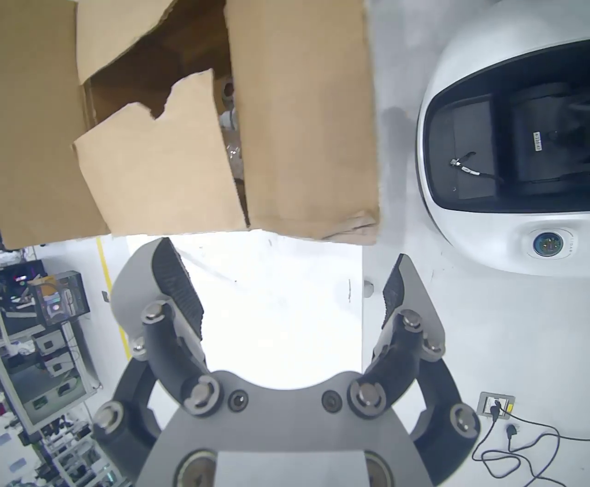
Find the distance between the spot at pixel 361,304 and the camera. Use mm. 324 millimetres
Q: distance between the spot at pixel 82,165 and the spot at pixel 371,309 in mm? 990 millimetres
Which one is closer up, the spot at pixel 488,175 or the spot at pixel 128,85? the spot at pixel 128,85
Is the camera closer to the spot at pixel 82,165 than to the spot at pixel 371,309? yep
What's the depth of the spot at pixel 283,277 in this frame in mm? 377 millimetres
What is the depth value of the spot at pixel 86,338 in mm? 2601 millimetres
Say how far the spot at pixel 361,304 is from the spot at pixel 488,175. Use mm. 478 millimetres
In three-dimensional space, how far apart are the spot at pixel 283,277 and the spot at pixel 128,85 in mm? 374 millimetres
